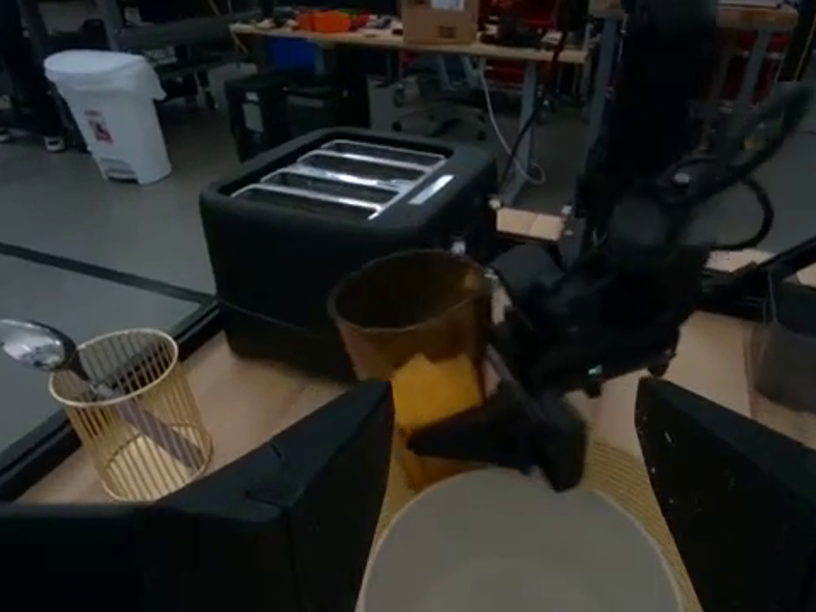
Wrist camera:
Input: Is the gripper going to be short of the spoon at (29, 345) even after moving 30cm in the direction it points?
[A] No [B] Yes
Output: A
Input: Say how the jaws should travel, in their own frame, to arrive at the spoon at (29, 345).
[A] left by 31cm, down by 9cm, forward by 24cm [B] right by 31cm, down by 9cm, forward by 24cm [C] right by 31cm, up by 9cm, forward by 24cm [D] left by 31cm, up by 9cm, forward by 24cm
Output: A
